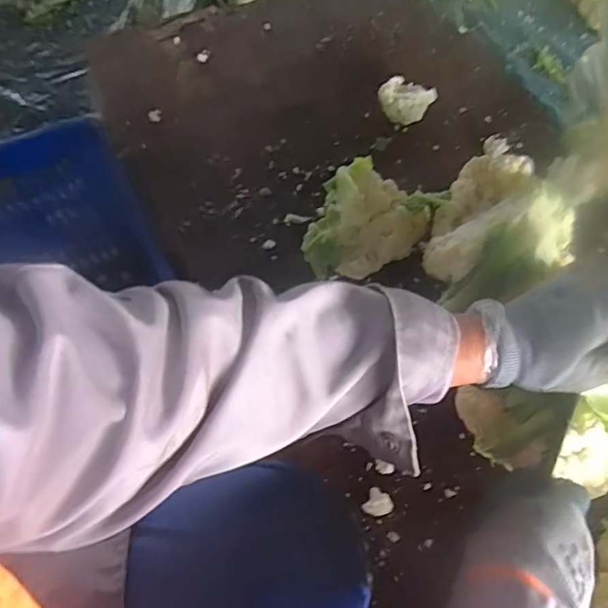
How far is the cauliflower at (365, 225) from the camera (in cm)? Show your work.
Opposite edges: (372, 161), (315, 275)
Actual span ≈ 13.6 cm
Apparent span = √((372 − 315)² + (275 − 161)²) = 127 px
Focal length ≈ 540 px
Distance = focal length × actual span / apparent span = 540 × 13.6 / 127 = 57.8 cm
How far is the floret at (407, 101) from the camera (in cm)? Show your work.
Opposite edges: (377, 96), (437, 96)
Actual span ≈ 7.5 cm
Apparent span = 437 − 377 = 60 px
Distance = focal length × actual span / apparent span = 540 × 7.5 / 60 = 67.5 cm
